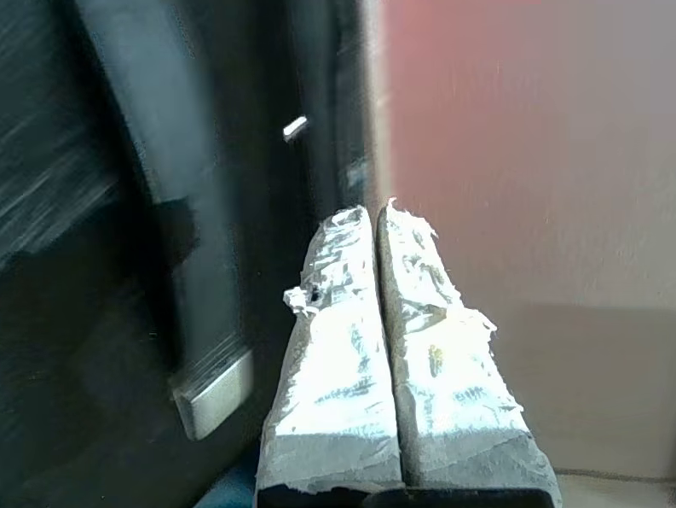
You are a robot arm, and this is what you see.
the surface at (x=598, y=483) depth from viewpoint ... 50 cm
